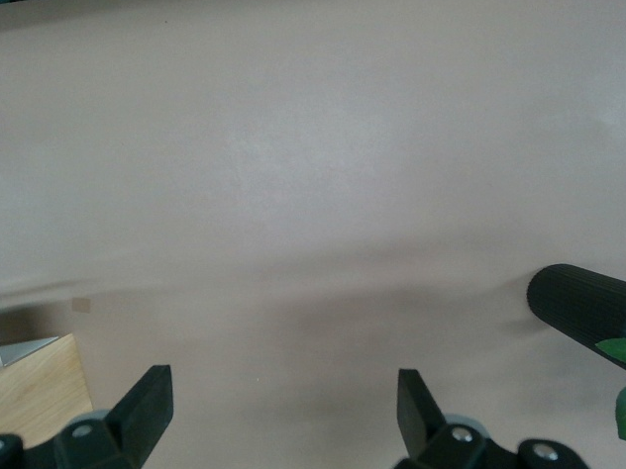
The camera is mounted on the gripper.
* **depth of the surface at 351,338 (inches):** 23.3
* **less depth (the surface at 277,82 vs the black ribbed cylinder @ 578,304):** black ribbed cylinder @ 578,304
* **closer to camera (the surface at 319,192 vs the surface at 595,294):** surface at 595,294
* **the surface at 583,200 z distance from camera (inches):** 22.1
* **measured depth of the surface at 397,450 (inches):** 24.0
* **range to the surface at 313,15 (inches):** 21.4
